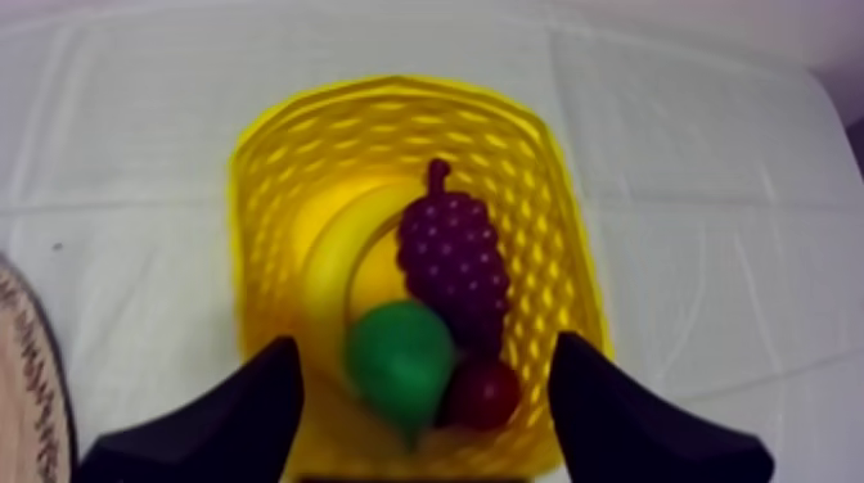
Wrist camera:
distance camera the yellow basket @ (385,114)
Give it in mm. 278 mm
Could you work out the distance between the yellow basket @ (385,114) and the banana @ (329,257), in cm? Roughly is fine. 9 cm
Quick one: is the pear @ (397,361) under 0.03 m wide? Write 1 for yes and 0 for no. 0
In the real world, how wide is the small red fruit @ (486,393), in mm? 39 mm
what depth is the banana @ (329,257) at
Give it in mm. 301 mm
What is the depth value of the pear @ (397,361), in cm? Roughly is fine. 25 cm
